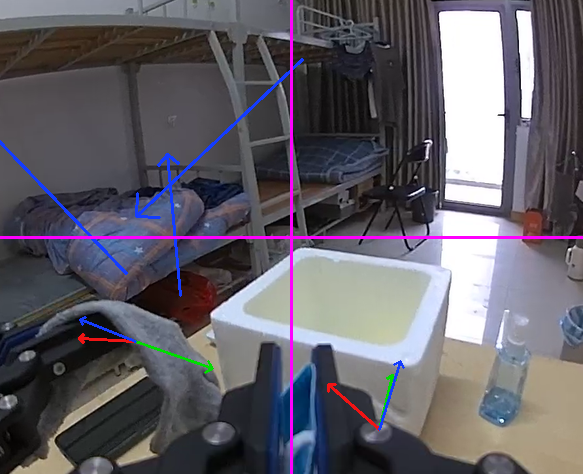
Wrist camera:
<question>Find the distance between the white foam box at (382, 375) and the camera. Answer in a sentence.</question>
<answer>The white foam box at (382, 375) sits 259 millimeters from the camera.</answer>
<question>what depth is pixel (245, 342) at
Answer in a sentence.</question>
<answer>From the look of it, pixel (245, 342) is 314 millimeters from the camera.</answer>
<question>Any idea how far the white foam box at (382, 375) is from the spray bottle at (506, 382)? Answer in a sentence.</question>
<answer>Going straight from the white foam box at (382, 375) to the spray bottle at (506, 382) covers 185 millimeters.</answer>
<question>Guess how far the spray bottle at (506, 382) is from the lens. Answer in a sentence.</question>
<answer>From the lens, the spray bottle at (506, 382) is about 345 millimeters away.</answer>
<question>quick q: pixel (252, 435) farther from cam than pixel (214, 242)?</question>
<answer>nope</answer>
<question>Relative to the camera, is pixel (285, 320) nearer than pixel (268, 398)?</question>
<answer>nope</answer>
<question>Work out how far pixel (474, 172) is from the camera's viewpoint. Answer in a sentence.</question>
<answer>The estimated depth of pixel (474, 172) from the camera is 3433 millimeters.</answer>
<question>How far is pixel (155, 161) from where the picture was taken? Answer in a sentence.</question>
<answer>The camera is separated from pixel (155, 161) by 2680 millimeters.</answer>
